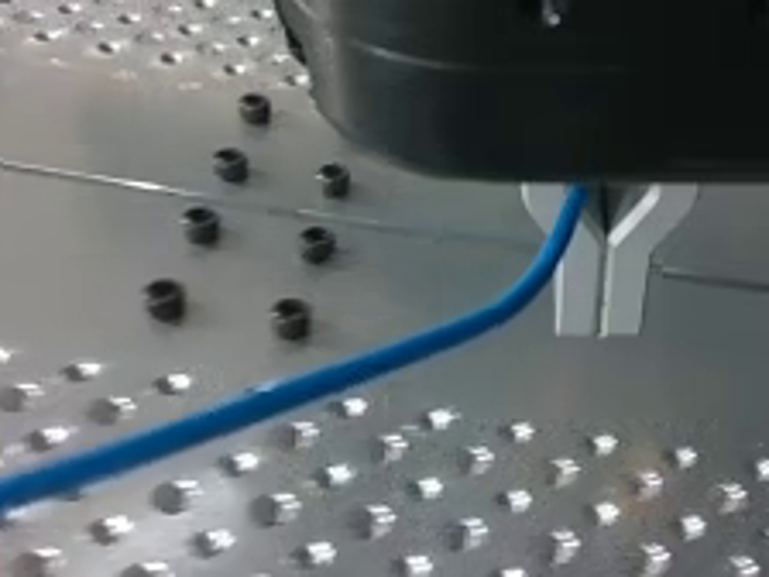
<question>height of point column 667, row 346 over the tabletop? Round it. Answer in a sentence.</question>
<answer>Its height is 0 inches.</answer>
